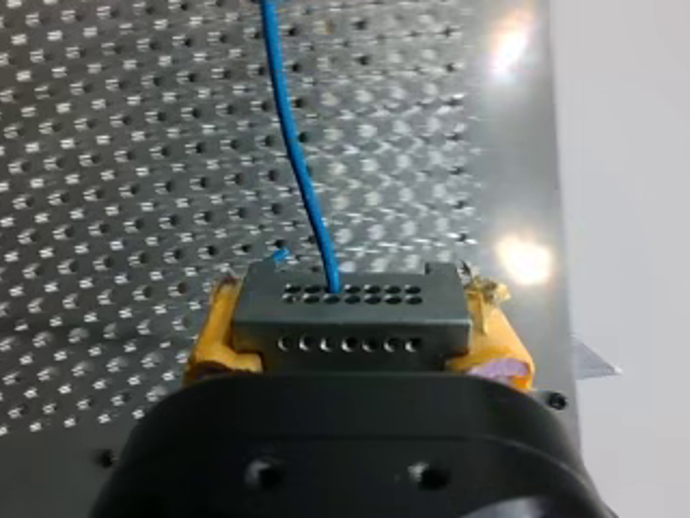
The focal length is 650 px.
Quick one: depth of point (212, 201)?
15.6 in.
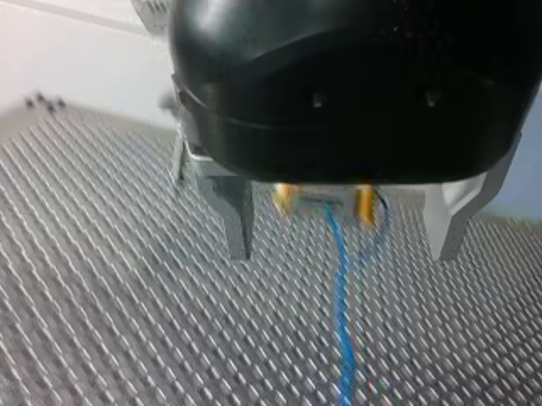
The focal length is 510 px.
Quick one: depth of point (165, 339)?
15.5 in.
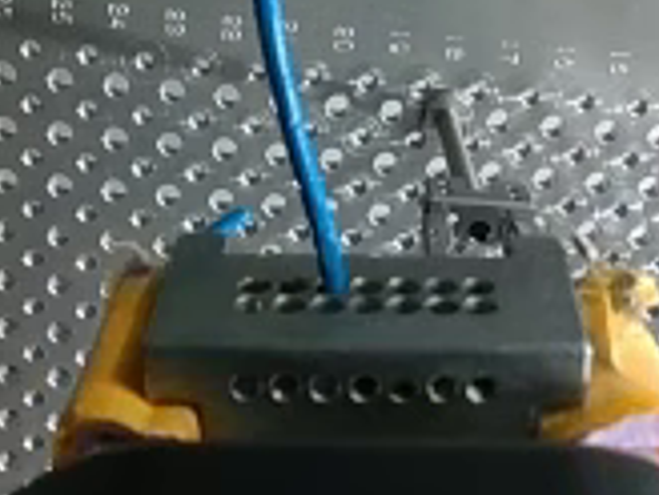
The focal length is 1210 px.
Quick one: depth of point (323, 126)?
18.3 in.
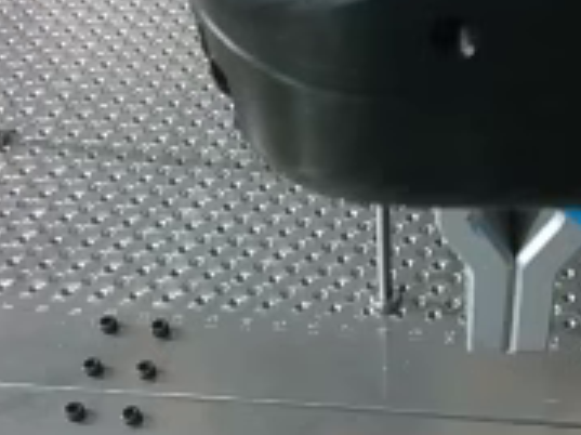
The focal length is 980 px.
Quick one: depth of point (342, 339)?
22.5 in.
